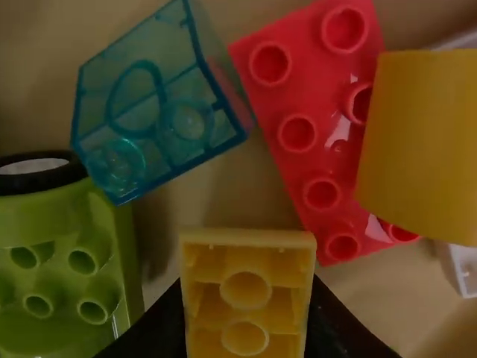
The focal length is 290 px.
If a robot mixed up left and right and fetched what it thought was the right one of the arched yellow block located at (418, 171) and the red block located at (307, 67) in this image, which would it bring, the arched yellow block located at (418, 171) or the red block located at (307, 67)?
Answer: the red block
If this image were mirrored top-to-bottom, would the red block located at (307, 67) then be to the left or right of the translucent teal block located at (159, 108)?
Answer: right
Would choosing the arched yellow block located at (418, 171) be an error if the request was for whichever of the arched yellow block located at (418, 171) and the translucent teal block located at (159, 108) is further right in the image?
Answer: no
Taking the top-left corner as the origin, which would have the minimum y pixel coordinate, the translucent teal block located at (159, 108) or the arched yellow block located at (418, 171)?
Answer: the translucent teal block
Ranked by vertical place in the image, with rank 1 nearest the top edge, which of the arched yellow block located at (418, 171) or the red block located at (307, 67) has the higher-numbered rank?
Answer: the arched yellow block
